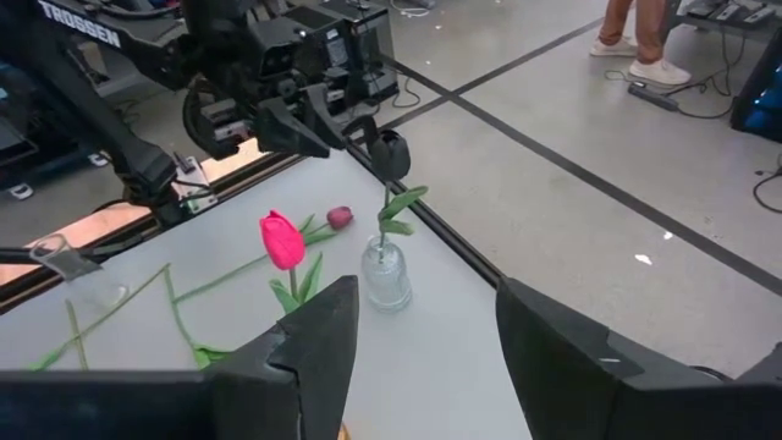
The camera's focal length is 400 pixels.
Q: In image terms, is the pink bloom at column 284, row 240 left of the end effector?
A: yes
Q: How far does the arm still need to advance before the fingertips are even with the pink bloom at column 284, row 240 (centimeters)? Roughly is fine. Say it as you would aloud.
A: seventeen centimetres
